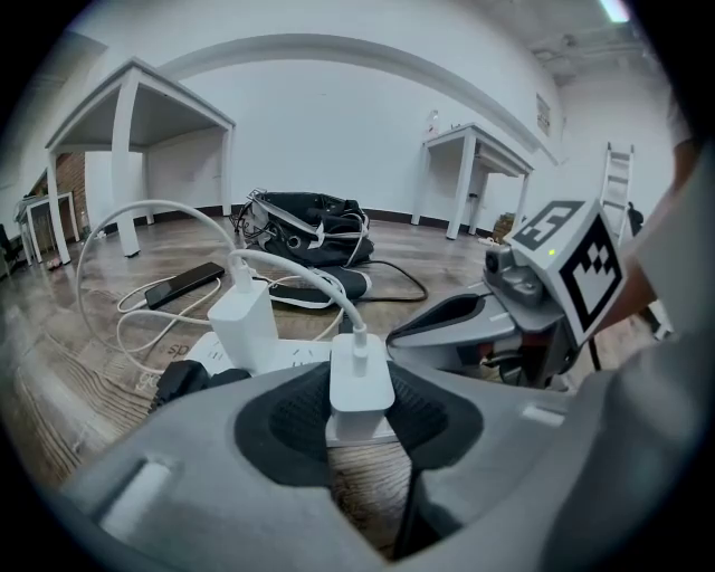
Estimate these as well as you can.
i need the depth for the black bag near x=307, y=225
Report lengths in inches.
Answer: 14.3 inches
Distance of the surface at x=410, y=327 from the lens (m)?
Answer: 0.152 metres
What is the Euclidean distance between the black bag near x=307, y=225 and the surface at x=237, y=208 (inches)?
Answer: 50.0 inches
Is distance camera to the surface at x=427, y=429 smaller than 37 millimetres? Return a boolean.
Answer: false
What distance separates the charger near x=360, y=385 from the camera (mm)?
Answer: 80 millimetres
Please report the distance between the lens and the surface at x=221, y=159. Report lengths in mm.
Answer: 922 millimetres
